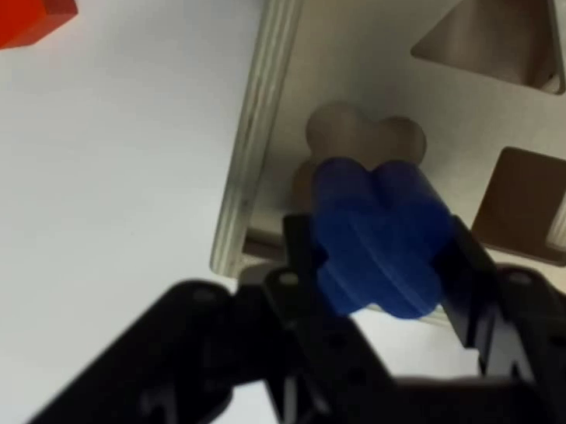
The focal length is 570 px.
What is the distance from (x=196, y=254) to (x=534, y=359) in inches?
10.29

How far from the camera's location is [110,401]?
0.090 meters

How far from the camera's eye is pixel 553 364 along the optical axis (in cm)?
9.3

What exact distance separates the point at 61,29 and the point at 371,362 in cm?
26.9

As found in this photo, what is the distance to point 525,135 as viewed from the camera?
0.179 meters

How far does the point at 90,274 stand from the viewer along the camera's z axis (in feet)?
1.139

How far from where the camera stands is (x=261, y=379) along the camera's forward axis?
0.410 ft

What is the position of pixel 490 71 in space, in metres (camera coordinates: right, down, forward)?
(0.064, -0.043, 0.176)

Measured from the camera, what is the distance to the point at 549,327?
0.339ft

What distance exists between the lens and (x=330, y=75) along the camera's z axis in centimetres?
17.4

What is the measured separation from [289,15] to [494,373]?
0.110 metres

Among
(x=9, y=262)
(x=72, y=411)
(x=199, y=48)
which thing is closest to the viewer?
(x=72, y=411)

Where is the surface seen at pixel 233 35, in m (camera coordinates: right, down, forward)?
(-0.026, -0.092, 0.292)

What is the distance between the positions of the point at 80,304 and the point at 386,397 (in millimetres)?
307

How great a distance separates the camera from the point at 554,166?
7.50 inches

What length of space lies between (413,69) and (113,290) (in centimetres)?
24.7

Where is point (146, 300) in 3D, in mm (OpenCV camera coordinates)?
(-84, 55, 352)

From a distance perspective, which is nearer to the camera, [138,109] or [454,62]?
[454,62]

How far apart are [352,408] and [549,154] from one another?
0.131m

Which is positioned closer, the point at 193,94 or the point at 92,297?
the point at 193,94

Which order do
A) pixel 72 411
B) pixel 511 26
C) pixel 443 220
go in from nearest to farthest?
1. pixel 72 411
2. pixel 443 220
3. pixel 511 26

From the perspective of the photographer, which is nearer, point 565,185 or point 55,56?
point 565,185

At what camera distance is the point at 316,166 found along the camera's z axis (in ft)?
0.608
